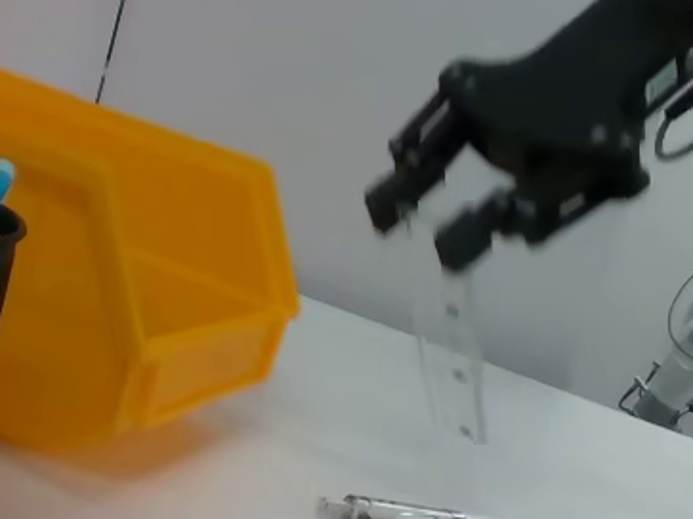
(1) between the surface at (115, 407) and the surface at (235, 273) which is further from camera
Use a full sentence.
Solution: For the surface at (115, 407) versus the surface at (235, 273), the deeper object is the surface at (235, 273).
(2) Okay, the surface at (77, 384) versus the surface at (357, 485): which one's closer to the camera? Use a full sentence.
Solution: Between the surface at (77, 384) and the surface at (357, 485), the one closer to the camera is the surface at (77, 384).
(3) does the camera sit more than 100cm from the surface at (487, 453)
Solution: no
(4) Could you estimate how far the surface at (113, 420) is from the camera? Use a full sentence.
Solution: The scene depth at the surface at (113, 420) is 42.5cm.
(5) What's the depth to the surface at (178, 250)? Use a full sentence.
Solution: From where the picture was taken, the surface at (178, 250) is about 54.6cm away.
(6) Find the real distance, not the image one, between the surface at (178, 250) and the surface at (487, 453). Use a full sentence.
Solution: Going straight from the surface at (178, 250) to the surface at (487, 453) covers 19.7cm.
